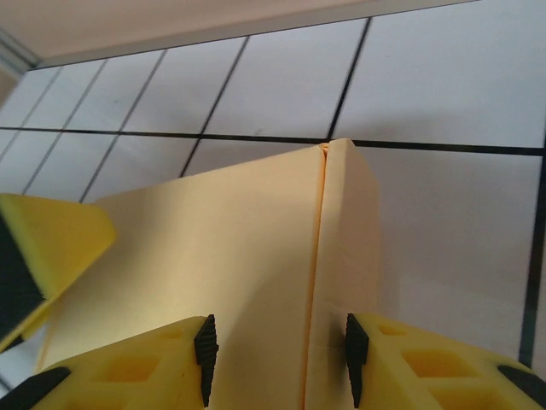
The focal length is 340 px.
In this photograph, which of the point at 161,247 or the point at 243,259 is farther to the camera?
the point at 161,247

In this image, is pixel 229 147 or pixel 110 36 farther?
pixel 110 36

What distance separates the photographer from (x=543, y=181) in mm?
135

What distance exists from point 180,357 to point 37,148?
0.38 metres

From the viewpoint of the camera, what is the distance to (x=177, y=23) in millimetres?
332

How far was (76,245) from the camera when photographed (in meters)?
0.12

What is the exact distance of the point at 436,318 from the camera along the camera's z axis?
0.13m

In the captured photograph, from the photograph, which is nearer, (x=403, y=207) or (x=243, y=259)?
(x=243, y=259)

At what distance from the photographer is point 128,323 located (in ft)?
0.41

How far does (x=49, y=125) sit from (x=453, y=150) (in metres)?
0.40

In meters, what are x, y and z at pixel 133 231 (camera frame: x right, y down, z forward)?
(-0.061, 0.010, 0.146)

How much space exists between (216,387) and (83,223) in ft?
0.24

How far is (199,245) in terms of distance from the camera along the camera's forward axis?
0.12 meters

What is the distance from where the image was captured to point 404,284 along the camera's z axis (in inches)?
5.60

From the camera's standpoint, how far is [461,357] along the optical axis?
66mm

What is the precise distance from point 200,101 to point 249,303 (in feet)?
0.67

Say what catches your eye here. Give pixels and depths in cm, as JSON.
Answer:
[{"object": "box", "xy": [240, 240], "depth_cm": 11.1}]

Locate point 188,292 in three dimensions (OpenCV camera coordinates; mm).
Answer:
(-29, 29, 115)
